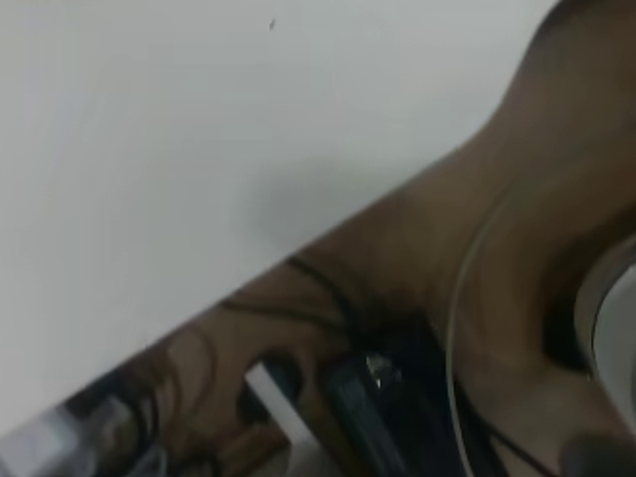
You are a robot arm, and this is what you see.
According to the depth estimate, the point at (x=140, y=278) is 40.6 cm from the camera.
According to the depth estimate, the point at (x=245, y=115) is 39.9 cm from the camera.
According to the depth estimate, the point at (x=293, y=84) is 39.7 cm from the camera.
